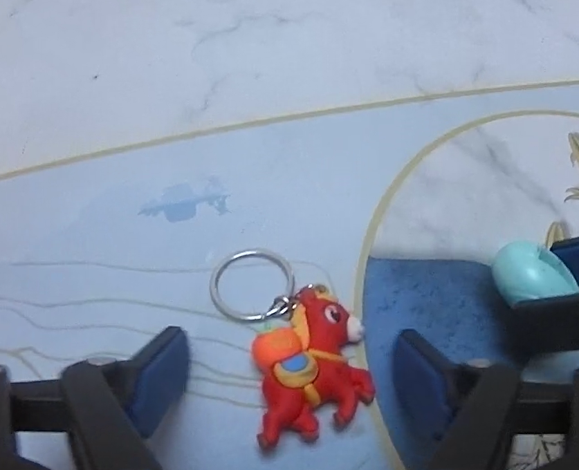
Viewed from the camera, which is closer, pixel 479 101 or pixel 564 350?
pixel 564 350

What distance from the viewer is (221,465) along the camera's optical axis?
14.0cm

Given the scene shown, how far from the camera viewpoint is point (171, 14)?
0.29 m

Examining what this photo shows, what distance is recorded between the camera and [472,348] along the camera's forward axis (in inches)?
6.44

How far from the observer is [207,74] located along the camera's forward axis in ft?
0.82

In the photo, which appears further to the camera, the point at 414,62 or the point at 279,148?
the point at 414,62

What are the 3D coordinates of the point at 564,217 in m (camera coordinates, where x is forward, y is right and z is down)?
(0.198, 0.117, -0.007)

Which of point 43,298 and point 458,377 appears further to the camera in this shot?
point 43,298

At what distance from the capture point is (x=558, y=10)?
31.5cm

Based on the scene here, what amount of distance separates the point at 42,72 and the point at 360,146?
0.18 m

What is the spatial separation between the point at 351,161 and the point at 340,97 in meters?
0.04

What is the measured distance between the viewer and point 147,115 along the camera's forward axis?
0.23m

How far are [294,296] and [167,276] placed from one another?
0.148 ft

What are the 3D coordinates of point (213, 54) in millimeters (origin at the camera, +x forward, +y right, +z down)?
(262, -41, -96)

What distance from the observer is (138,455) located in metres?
0.07

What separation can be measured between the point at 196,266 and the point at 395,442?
9.1 cm

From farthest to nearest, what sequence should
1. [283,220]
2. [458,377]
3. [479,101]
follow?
[479,101] → [283,220] → [458,377]

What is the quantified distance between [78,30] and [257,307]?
22.0cm

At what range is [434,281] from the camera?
0.18 metres

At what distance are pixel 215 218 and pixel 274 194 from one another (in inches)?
1.00

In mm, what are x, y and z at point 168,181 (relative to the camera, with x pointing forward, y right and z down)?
(207, -50, -22)

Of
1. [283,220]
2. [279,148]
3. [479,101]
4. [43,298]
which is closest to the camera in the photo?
[43,298]

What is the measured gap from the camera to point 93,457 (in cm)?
6.7
